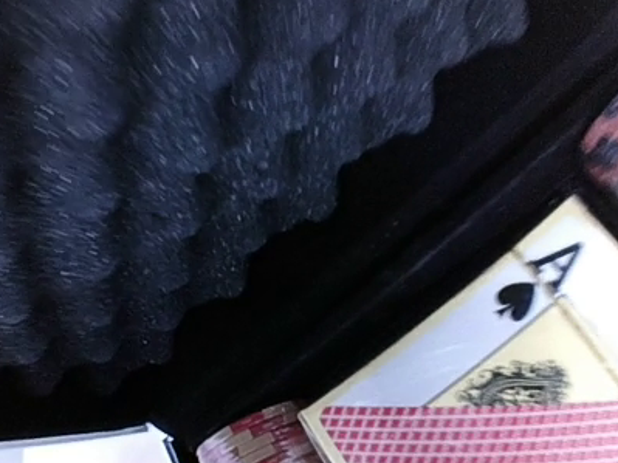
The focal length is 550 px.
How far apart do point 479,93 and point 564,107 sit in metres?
0.022

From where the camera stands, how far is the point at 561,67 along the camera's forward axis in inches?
4.83

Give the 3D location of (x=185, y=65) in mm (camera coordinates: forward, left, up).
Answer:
(86, 20, 27)

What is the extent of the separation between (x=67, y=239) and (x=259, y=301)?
6.2 cm

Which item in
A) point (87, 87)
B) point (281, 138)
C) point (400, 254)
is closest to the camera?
point (87, 87)

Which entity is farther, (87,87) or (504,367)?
(504,367)

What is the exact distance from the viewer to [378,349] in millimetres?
143

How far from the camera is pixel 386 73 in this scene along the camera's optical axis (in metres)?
0.115

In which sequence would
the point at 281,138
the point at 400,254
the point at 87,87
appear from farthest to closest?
the point at 400,254
the point at 281,138
the point at 87,87

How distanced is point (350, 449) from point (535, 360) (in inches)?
2.05

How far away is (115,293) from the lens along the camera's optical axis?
125 millimetres

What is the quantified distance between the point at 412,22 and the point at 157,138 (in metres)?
0.058

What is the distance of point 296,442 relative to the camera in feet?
0.463

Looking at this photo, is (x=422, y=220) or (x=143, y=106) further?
(x=422, y=220)

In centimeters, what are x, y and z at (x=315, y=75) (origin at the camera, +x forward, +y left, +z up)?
(10.8, -0.1, 3.2)

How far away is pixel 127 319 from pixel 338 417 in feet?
0.202

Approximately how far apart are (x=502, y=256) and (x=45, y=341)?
0.116 meters

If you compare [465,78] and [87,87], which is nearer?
[87,87]

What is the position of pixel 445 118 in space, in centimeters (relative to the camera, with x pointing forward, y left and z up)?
(13.3, -3.4, 2.8)

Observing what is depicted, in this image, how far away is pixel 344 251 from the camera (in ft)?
0.463

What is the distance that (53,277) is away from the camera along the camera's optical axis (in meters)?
0.108

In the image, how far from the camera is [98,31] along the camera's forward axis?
0.071 meters

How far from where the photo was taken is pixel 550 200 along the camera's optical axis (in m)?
0.131
